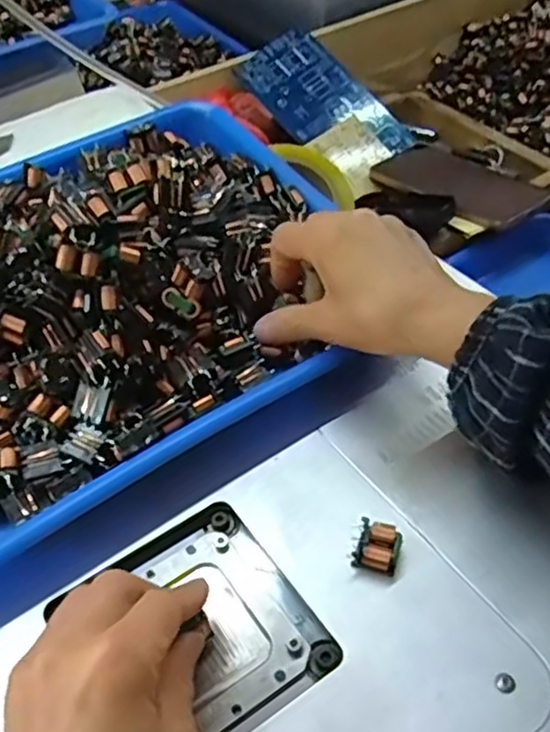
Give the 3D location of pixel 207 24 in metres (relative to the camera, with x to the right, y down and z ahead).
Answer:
(-0.100, -0.499, 1.020)

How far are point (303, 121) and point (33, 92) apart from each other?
10.61 inches

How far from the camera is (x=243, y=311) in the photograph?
38.2 centimetres

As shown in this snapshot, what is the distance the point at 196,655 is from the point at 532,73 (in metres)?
0.751

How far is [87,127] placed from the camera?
1.746ft

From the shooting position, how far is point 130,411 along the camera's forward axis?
0.329 metres

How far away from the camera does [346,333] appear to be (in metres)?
0.328

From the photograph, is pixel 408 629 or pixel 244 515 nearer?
pixel 408 629

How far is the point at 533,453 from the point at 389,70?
69.5 centimetres

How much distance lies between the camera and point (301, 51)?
75.7 centimetres

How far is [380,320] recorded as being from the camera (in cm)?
31.5

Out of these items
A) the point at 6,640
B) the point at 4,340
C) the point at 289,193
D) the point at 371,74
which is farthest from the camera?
the point at 371,74

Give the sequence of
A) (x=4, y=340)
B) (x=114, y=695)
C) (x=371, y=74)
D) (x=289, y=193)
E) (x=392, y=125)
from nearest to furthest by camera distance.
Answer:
(x=114, y=695) < (x=4, y=340) < (x=289, y=193) < (x=392, y=125) < (x=371, y=74)

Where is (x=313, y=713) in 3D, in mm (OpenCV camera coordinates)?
(15, 135, 252)

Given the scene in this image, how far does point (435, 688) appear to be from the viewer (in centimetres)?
25.6

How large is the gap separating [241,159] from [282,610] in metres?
0.293

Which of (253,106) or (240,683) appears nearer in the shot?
(240,683)

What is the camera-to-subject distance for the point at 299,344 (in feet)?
1.193

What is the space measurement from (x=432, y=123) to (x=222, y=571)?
64.5cm

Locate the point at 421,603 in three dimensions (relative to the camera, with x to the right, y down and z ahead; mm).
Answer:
(62, 101, 281)

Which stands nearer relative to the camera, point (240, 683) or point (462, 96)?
point (240, 683)

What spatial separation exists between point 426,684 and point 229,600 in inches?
3.58

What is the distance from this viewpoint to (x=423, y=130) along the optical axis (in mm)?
799
